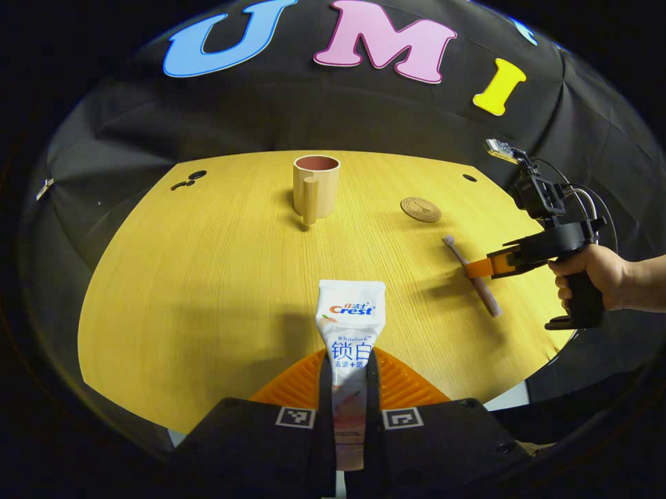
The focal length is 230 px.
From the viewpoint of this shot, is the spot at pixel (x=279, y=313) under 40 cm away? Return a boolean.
True

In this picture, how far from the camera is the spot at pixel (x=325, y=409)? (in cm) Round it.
7 cm

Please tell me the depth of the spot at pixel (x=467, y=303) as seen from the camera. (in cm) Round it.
28 cm

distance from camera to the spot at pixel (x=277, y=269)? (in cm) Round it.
30 cm

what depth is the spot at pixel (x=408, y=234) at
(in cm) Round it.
38 cm

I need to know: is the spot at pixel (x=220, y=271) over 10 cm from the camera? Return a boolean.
True

